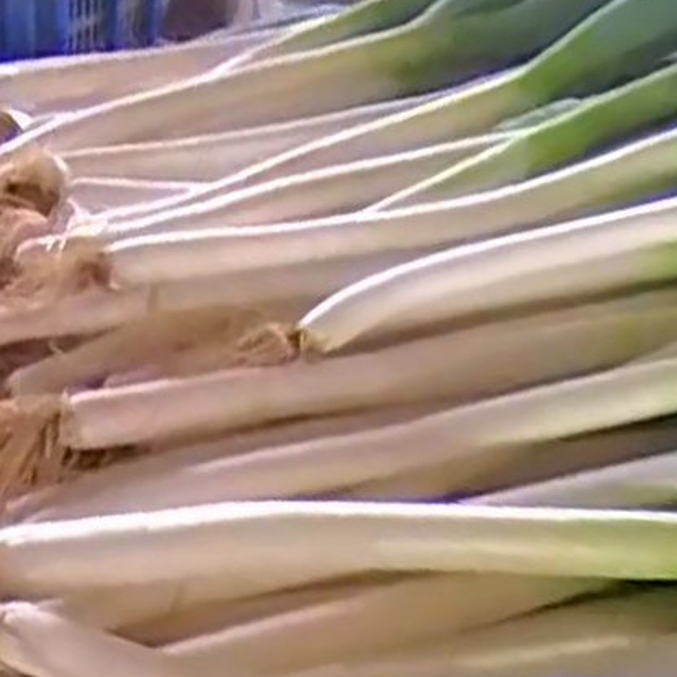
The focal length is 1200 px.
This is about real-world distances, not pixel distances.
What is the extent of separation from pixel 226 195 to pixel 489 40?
11.46 inches

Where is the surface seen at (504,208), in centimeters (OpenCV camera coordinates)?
(8.5, -6.7, 62.4)

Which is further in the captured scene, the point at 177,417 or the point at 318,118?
the point at 318,118

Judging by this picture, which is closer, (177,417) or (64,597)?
(64,597)

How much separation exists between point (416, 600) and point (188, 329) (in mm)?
165

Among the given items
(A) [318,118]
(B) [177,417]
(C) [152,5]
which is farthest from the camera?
(C) [152,5]

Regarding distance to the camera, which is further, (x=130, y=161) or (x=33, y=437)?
(x=130, y=161)

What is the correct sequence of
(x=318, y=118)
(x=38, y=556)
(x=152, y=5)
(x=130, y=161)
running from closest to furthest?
(x=38, y=556)
(x=130, y=161)
(x=318, y=118)
(x=152, y=5)

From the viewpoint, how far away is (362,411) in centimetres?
55.6

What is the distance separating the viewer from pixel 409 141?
2.286 feet

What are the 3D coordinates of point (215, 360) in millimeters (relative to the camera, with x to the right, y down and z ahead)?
(-57, 10, 553)

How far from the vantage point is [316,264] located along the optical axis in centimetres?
60.0

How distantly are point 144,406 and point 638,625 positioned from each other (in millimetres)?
224

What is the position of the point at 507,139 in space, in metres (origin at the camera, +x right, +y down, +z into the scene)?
(0.095, -0.112, 0.680)

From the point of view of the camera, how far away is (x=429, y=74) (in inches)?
32.72

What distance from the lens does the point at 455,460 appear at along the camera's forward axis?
0.539 metres

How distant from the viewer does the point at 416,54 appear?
0.842 metres

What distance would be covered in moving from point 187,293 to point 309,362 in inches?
3.06

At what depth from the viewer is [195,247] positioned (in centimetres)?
57.7

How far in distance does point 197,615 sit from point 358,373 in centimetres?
13.9

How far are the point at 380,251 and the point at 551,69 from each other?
0.743ft

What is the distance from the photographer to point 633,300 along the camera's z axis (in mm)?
614

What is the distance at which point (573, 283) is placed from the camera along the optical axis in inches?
23.80
